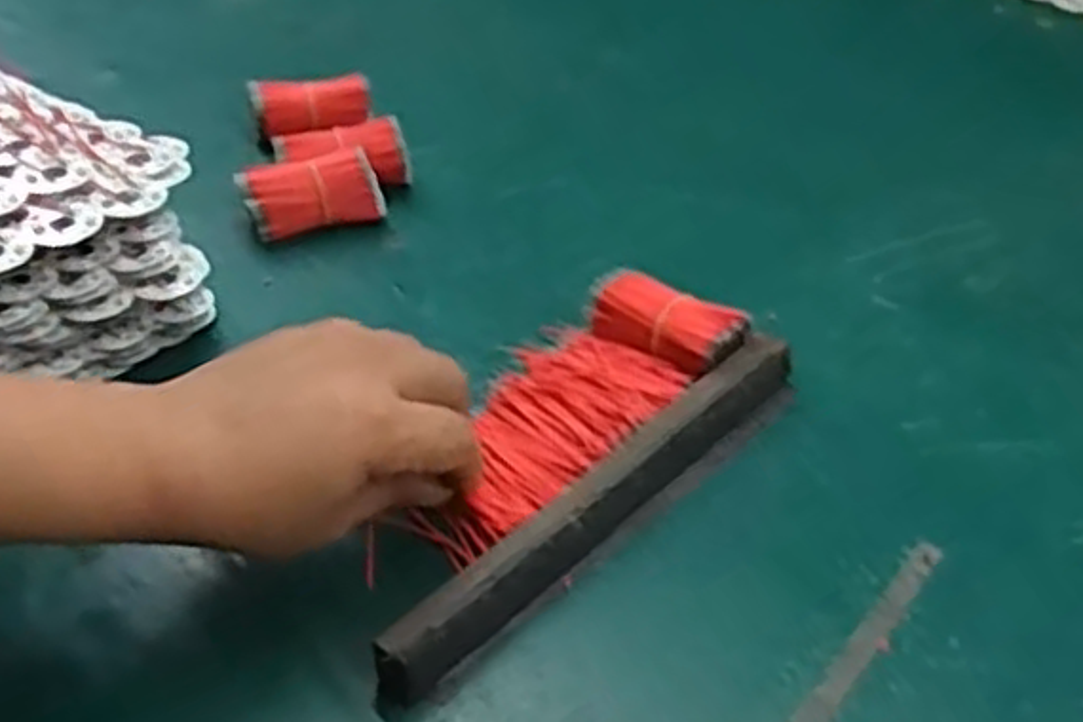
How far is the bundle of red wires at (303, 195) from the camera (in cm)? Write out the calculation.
Endpoints: (246, 208), (378, 180)
Real span: about 7.2 cm
Span in the image = sqrt((378 - 246)^2 + (208 - 180)^2) = 135 px
Focal length: about 1170 px
Distance = focal length * real span / span in the image = 1170 * 7.2 / 135 = 62.4 cm
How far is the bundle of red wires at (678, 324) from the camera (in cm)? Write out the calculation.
Endpoints: (594, 292), (731, 350)
Real span: about 6.8 cm
Span in the image = sqrt((731 - 594)^2 + (350 - 292)^2) = 149 px
Distance = focal length * real span / span in the image = 1170 * 6.8 / 149 = 53.4 cm
